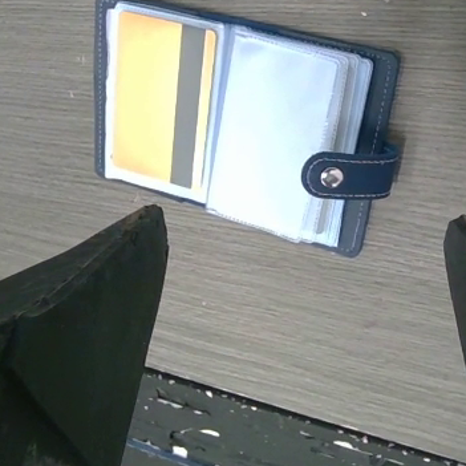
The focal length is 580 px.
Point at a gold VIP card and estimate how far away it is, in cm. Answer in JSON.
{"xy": [166, 48], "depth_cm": 28.6}
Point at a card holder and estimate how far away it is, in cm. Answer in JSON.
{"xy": [264, 89], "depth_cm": 27.4}
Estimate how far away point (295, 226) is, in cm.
28.7
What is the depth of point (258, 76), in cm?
27.3
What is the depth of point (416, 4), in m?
0.248
